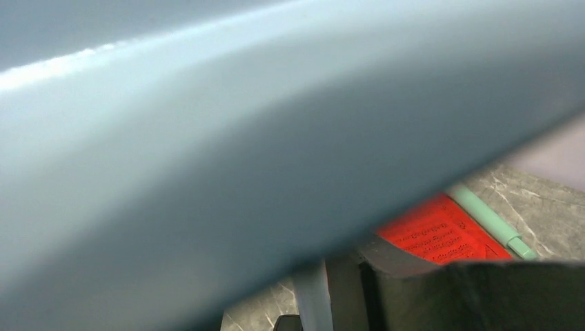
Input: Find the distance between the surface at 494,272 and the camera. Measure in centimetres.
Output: About 3.3 cm.
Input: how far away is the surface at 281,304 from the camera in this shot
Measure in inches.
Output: About 19.7 in.
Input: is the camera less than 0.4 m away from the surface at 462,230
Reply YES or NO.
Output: NO.
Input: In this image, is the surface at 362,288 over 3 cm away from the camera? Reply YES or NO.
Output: YES.
